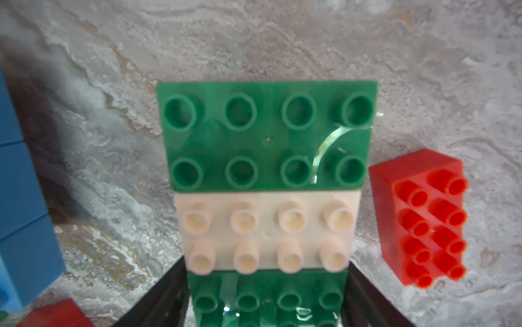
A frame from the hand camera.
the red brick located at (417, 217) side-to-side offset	0.07 meters right
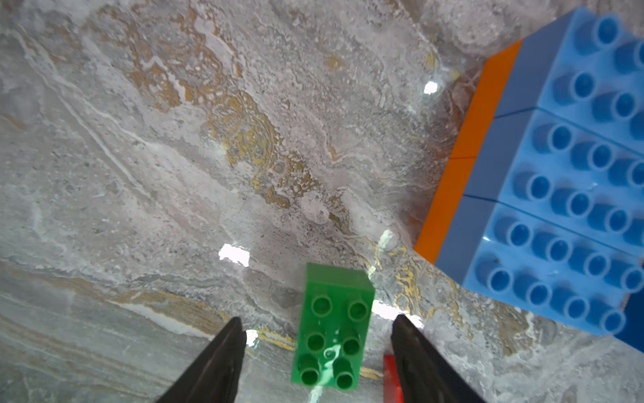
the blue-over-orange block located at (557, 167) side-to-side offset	0.08 meters right
